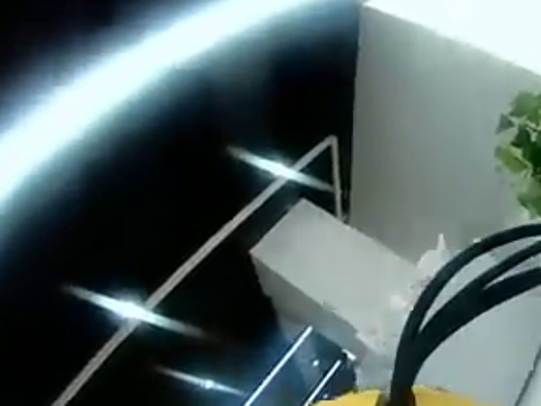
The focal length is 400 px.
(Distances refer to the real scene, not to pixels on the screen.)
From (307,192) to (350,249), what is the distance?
2.881 ft

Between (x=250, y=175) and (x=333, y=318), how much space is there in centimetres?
128.8

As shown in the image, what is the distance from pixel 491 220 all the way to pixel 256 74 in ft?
7.571

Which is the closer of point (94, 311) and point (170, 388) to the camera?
point (94, 311)

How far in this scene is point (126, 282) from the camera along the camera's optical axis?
2.755m

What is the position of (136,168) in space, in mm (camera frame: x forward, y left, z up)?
(2442, 875, 210)

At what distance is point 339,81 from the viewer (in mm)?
3331

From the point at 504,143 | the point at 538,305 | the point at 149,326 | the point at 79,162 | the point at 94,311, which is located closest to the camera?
the point at 538,305

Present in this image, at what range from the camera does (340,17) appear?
2.913m

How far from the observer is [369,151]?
3752 mm

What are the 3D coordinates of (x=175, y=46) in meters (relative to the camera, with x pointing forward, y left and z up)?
(1.747, 0.488, 0.713)

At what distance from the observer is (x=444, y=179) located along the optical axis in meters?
3.202

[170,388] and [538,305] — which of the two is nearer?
[538,305]

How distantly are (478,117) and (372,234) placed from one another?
2266 millimetres

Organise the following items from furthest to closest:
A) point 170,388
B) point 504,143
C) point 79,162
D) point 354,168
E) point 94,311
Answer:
1. point 354,168
2. point 170,388
3. point 94,311
4. point 79,162
5. point 504,143

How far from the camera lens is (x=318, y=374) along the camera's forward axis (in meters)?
5.047

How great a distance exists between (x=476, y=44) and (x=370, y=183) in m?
2.020

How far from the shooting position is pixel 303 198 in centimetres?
385.4

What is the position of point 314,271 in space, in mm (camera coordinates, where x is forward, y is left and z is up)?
(3089, -337, -537)

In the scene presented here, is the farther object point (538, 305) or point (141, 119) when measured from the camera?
point (141, 119)

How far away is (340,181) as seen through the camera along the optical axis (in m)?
4.279

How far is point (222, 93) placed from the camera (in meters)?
2.619

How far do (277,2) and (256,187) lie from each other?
1.568 meters
